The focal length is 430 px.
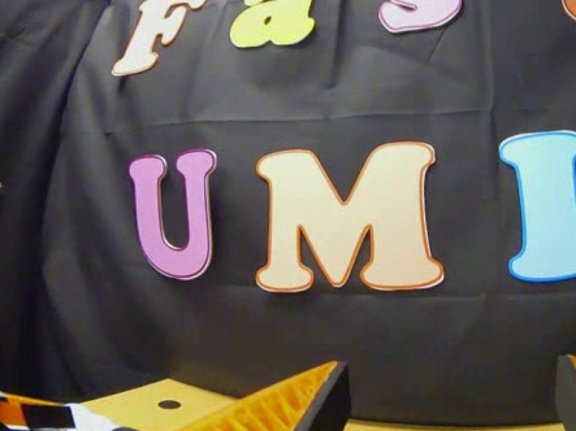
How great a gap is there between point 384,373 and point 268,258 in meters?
0.330

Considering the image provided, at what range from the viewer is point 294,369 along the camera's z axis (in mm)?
800

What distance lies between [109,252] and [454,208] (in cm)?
87.5

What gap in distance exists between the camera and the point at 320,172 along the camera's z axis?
31.54 inches

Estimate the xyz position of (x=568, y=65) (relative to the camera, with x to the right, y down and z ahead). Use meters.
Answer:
(0.531, -0.341, 0.625)

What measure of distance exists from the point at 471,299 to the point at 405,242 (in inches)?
6.53

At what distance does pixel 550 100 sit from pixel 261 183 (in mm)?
605

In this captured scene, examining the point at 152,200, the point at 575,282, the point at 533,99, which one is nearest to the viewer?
the point at 575,282

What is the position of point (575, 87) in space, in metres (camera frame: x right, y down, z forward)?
(0.533, -0.283, 0.616)

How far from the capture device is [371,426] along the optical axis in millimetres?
742

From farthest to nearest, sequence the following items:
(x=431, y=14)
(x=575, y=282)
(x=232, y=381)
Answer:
(x=232, y=381) → (x=431, y=14) → (x=575, y=282)

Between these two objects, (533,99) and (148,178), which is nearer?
(533,99)

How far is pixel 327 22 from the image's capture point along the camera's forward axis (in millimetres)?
877

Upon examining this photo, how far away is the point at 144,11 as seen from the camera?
1180 millimetres

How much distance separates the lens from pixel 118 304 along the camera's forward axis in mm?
1036

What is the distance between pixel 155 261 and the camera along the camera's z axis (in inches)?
37.82

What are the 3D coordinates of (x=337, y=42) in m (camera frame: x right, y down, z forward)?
(0.087, -0.436, 0.857)

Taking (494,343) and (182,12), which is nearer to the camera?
(494,343)

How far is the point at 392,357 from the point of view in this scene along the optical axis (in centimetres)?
71.7

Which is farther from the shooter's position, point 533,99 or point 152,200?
point 152,200

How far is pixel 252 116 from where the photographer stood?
895 mm

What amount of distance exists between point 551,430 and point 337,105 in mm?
848

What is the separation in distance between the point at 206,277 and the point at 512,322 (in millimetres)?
624
